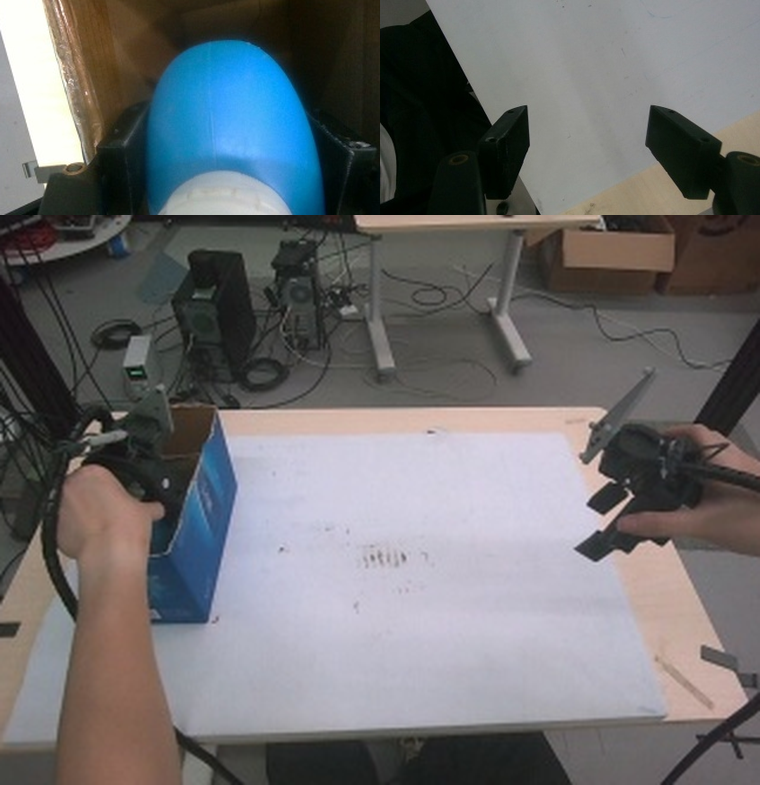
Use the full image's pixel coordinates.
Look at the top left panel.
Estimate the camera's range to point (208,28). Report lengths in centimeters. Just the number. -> 22.1
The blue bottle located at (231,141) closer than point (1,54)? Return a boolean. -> true
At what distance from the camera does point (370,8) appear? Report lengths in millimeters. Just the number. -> 88
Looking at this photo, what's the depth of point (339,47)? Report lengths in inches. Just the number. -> 4.6
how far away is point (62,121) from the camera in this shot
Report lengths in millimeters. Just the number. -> 291
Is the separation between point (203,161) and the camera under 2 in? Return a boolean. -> false
